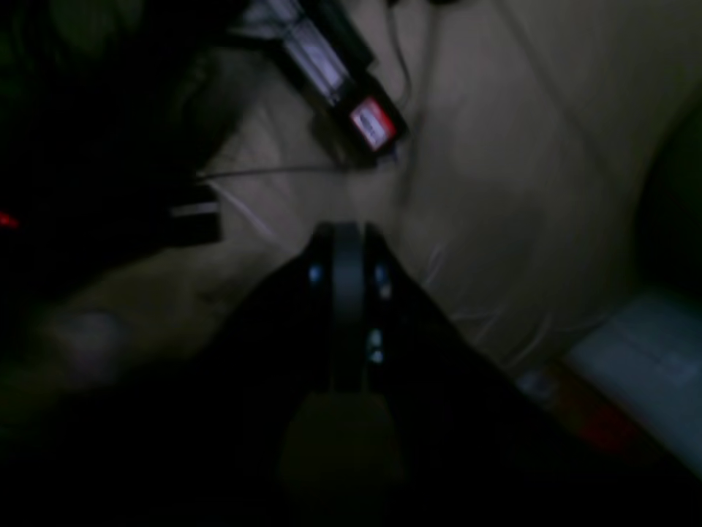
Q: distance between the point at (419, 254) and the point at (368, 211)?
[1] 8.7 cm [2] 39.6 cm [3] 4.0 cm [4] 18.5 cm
4
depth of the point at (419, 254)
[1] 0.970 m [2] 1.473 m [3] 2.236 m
1
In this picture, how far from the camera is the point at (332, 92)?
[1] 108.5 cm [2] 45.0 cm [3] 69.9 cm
3
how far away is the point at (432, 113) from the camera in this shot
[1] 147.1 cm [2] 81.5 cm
2
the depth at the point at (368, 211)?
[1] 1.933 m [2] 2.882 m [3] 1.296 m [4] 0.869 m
4
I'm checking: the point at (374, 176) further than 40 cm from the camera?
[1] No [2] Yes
2
